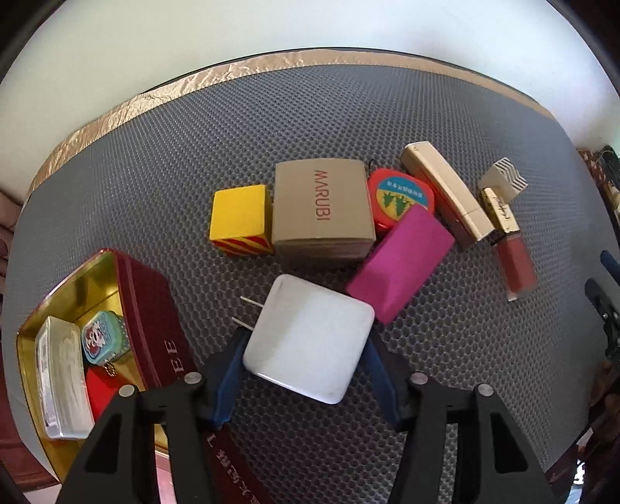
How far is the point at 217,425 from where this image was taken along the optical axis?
0.061m

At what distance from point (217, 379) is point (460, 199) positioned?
0.167 metres

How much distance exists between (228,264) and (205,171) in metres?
0.082

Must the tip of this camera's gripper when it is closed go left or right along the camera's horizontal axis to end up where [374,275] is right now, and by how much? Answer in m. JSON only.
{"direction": "right", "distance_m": 0.034}

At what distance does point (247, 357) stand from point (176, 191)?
138 mm

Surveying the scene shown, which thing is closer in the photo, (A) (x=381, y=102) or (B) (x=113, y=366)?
(B) (x=113, y=366)

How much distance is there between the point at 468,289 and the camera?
0.429 ft

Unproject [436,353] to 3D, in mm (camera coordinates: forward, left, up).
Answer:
(120, -79, -52)

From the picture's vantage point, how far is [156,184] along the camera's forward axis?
16.3cm

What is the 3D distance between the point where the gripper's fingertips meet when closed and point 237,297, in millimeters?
43

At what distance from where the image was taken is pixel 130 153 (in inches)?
7.09

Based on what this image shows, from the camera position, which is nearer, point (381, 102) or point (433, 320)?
point (433, 320)

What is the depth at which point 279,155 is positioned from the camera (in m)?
0.162

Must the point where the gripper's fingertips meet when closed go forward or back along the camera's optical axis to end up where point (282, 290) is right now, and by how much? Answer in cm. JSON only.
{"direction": "back", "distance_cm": 2.5}

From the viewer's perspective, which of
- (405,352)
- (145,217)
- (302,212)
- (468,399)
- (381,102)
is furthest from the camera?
(381,102)

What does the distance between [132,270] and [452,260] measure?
19.2 cm

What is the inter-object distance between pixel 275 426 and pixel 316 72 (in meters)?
0.322

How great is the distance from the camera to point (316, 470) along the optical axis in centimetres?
10.3

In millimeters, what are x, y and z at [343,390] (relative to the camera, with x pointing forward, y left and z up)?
(93, -17, -54)

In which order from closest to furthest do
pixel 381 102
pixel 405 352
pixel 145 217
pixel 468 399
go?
pixel 468 399, pixel 405 352, pixel 145 217, pixel 381 102

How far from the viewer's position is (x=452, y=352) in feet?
0.394

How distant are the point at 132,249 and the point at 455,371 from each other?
241 mm

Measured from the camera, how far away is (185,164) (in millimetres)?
167

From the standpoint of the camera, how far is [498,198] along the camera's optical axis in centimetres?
13.1

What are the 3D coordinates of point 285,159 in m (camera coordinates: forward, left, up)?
(0.161, 0.015, 0.079)

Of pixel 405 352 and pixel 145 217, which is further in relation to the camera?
pixel 145 217

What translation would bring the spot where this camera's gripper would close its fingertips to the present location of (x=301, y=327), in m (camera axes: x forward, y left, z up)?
(-0.030, 0.002, 0.009)
